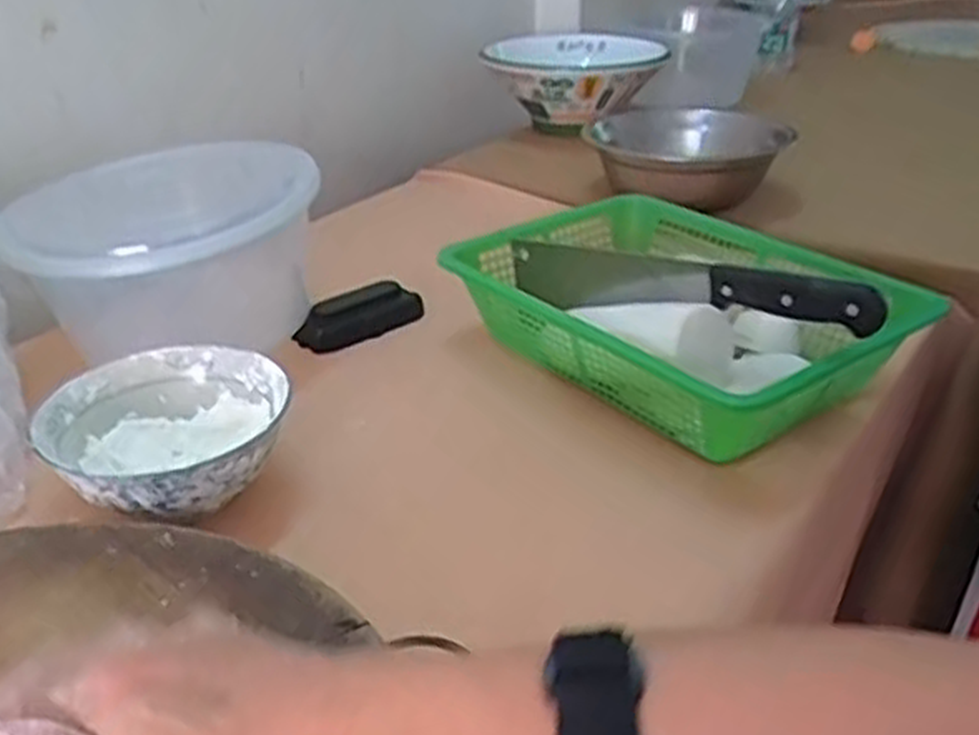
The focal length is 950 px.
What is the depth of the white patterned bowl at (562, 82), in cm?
123.3
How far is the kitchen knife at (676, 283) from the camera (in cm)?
64.7
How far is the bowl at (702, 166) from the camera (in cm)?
97.8
